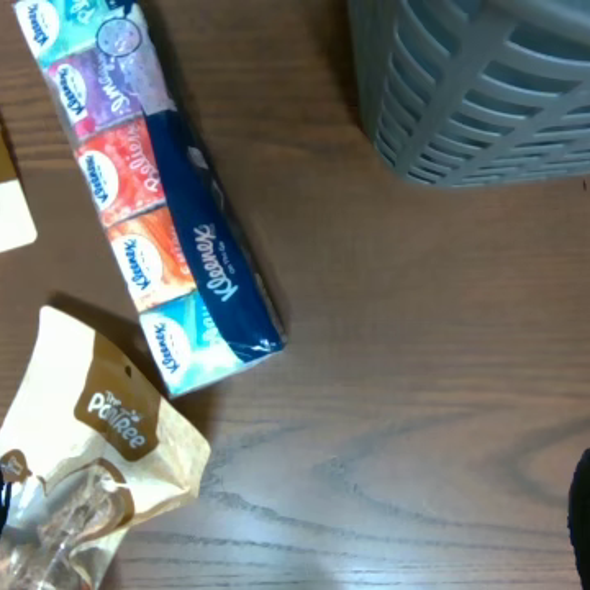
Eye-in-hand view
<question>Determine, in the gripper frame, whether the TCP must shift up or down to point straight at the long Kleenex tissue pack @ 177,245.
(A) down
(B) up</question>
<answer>(A)</answer>
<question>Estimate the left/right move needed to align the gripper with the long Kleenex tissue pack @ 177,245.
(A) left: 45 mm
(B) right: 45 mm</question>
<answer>(A)</answer>
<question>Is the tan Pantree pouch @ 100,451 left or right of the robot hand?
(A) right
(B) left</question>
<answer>(B)</answer>
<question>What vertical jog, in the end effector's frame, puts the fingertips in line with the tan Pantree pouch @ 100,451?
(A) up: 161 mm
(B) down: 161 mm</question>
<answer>(B)</answer>
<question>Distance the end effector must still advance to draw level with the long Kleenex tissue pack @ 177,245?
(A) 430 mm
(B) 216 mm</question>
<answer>(B)</answer>
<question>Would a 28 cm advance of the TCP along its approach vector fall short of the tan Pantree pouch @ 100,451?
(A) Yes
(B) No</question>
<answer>(B)</answer>
